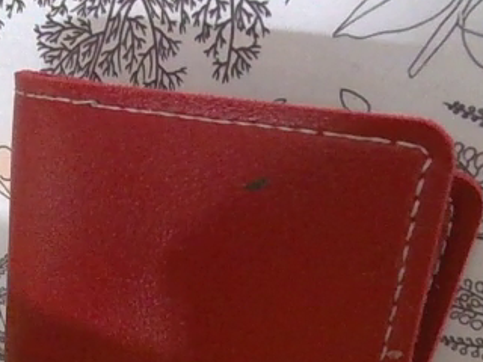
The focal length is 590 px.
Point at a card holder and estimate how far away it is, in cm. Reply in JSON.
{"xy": [251, 260], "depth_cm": 8.5}
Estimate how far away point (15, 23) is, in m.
0.115
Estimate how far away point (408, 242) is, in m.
0.074
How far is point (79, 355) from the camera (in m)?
0.106
